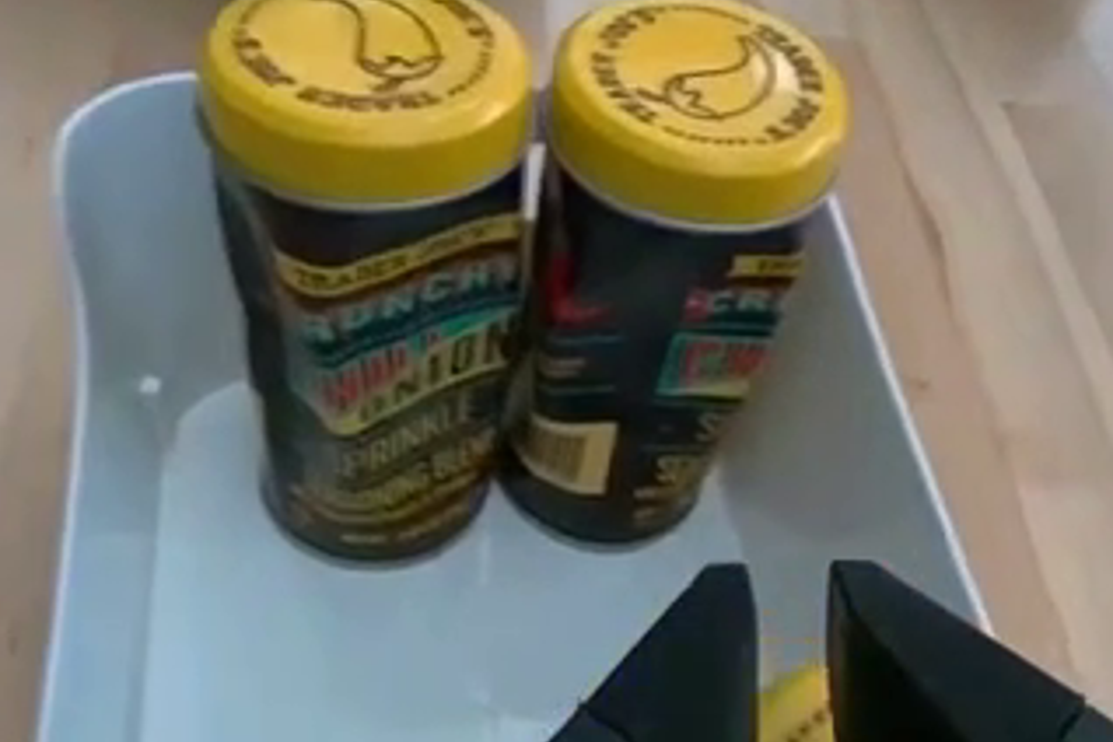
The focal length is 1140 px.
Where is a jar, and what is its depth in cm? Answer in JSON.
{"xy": [365, 71], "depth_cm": 16.6}
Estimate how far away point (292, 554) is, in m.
0.24
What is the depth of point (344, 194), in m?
0.16
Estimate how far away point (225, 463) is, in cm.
24.9
